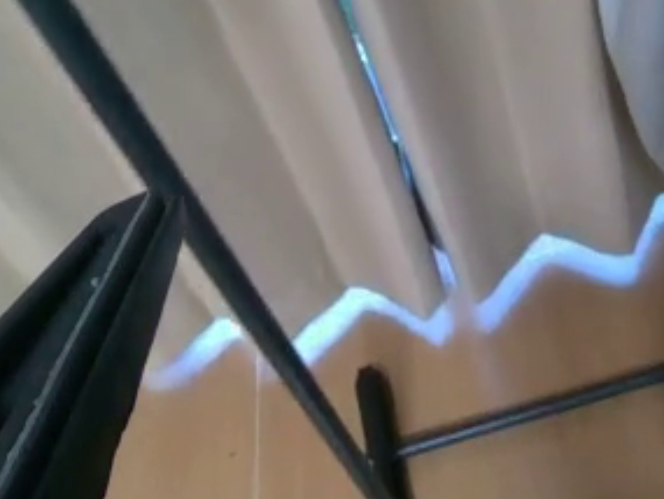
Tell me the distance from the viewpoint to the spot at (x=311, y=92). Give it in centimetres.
About 69 cm from the camera.
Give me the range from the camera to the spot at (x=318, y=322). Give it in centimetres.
The spot at (x=318, y=322) sits about 97 cm away.
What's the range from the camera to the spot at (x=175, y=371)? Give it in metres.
Around 1.01 m.
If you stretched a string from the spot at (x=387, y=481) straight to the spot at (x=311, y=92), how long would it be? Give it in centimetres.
Close to 41 cm.
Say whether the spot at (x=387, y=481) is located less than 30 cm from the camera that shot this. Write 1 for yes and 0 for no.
0
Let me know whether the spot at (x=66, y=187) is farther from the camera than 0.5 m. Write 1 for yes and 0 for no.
1
